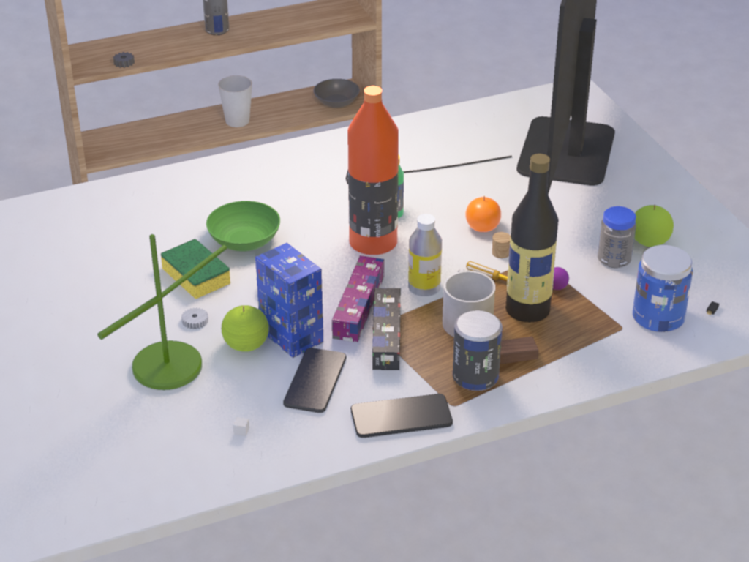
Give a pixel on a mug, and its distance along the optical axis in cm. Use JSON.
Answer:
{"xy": [466, 296], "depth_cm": 242.8}

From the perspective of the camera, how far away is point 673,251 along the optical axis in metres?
2.37

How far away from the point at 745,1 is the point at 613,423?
2186mm

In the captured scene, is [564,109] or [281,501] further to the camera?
[564,109]

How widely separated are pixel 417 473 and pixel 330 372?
33.26 inches

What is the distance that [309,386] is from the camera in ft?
7.47

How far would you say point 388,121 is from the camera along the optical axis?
2433mm

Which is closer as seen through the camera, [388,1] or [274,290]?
[274,290]

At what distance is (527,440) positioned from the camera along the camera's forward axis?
3.17m

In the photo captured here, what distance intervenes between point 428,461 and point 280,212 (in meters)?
0.74

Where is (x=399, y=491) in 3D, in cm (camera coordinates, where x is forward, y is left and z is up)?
(304.9, -5.3, -44.6)

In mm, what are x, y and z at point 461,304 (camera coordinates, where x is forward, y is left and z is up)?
(2337, -141, -37)

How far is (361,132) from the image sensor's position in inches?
95.60

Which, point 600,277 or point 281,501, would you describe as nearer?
point 281,501

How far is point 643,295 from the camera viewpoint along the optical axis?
2366 mm

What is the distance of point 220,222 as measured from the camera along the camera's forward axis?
261.5 centimetres

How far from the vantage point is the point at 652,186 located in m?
2.74

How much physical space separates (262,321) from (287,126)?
4.780 ft
